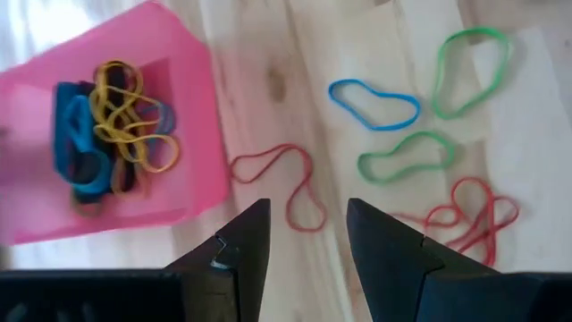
- Using depth, how far is the point at (437,32) from the point at (336,243), in cm?
- Somewhere around 18.6 centimeters.
- The point at (336,243) — depth, in cm?
- About 24.5 centimeters.
- State how much farther from the camera the point at (142,209) is than the point at (532,214). [cm]
- 12.3 centimeters more distance.
